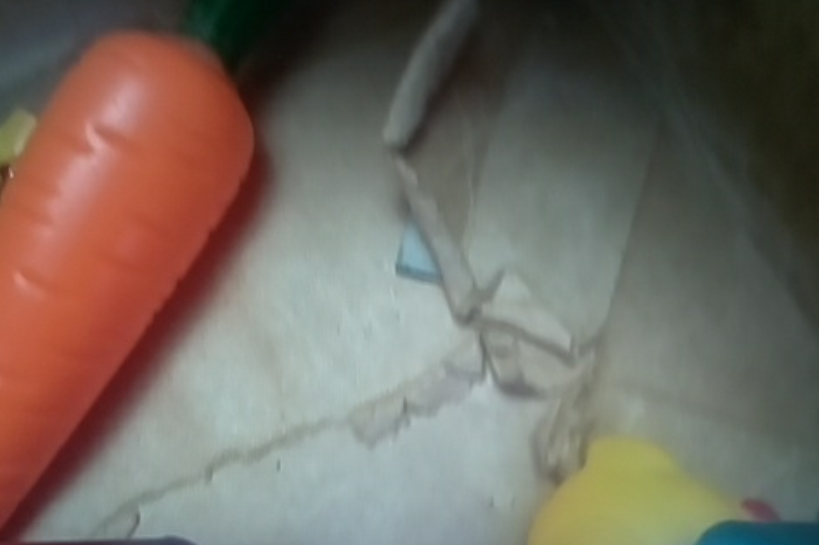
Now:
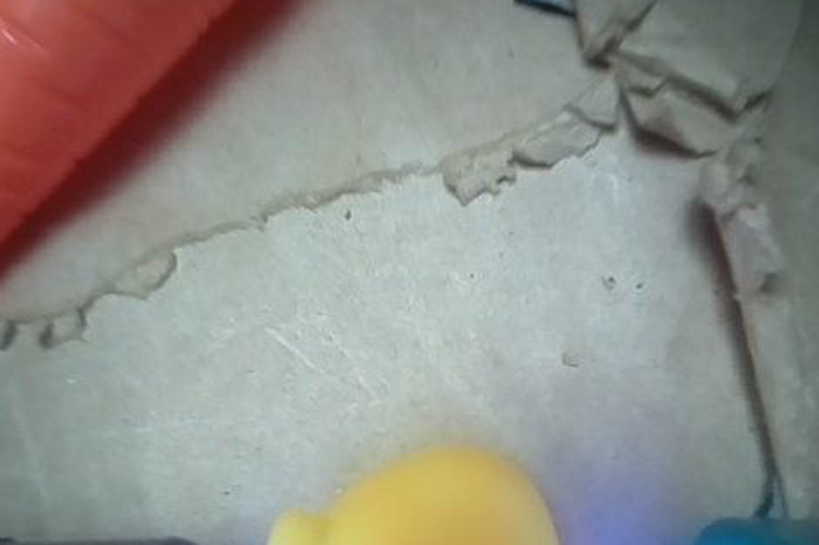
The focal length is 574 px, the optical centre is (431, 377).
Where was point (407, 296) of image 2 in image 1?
[331, 530]
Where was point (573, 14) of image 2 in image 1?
[442, 284]
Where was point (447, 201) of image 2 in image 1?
[357, 448]
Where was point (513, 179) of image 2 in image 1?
[407, 425]
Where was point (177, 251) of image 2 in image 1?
[139, 509]
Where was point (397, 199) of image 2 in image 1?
[316, 450]
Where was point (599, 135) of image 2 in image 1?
[471, 385]
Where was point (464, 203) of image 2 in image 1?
[371, 448]
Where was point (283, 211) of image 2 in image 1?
[224, 467]
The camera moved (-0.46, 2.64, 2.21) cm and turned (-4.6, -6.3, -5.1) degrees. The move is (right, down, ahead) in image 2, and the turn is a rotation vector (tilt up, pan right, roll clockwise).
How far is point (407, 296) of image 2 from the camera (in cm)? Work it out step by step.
Match in image 1: (331, 530)
Lens distortion: small
Without the rotation = (331, 530) rotated by (4.6, 6.3, 5.1) degrees = (385, 473)
Shift in y = 473 - 296 = 177 px
Pixels from centre = 473 - 377 = 96 px
Depth = (focal length · move down - pixels from centre · move ahead) / shift = (574 · 2.64 - 96 · 2.21) / 177 = (1515.36 - 212.16) / 177 = 1303.2 / 177 = 7.4 cm
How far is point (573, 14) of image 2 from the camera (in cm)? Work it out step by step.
Match in image 1: (442, 284)
Lens distortion: too large to triangulate
Depth ≈ 7.7 cm
